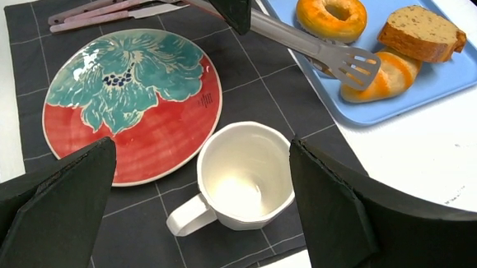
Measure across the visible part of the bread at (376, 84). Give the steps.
Real size ≈ 8.5 cm
Edges: (356, 103), (406, 58)
Size in the image = √((406 - 356)² + (103 - 58)²) = 67 px
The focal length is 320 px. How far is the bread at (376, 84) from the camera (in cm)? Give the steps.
Depth = focal length × real size / size in the image = 320 × 8.5 / 67 = 40.6 cm
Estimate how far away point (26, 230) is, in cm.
7.7
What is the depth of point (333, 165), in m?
0.109
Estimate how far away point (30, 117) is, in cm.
41.0
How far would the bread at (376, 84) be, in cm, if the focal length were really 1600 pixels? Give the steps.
Depth = focal length × real size / size in the image = 1600 × 8.5 / 67 = 203.0 cm
